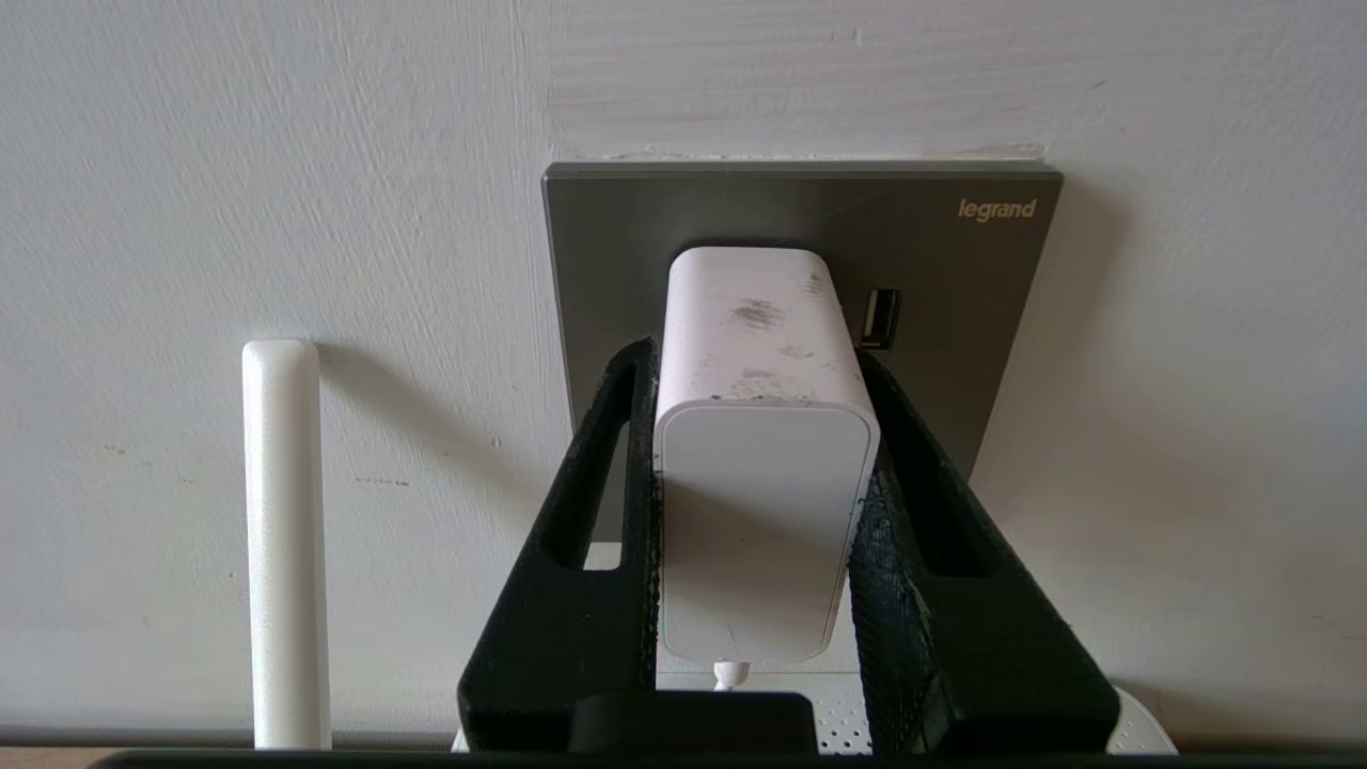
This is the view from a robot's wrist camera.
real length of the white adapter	7 cm.
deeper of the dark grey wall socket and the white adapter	The dark grey wall socket.
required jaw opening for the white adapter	3 cm.
